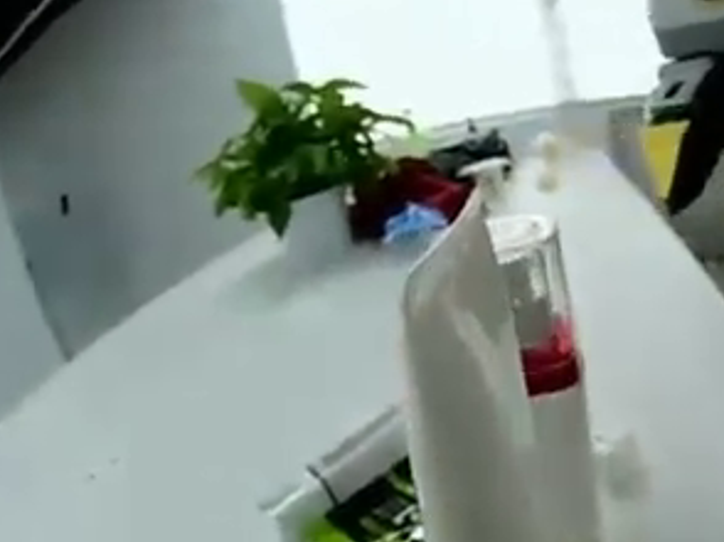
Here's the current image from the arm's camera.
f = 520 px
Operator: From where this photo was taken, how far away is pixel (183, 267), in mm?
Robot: About 2719 mm from the camera.
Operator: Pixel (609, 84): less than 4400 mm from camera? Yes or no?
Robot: Yes
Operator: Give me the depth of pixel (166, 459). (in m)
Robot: Estimated at 0.441 m.
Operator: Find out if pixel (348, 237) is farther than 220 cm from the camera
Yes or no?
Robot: No
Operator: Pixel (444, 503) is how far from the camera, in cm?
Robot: The camera is 8.2 cm from pixel (444, 503).
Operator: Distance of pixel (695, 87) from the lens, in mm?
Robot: Maybe 190 mm.
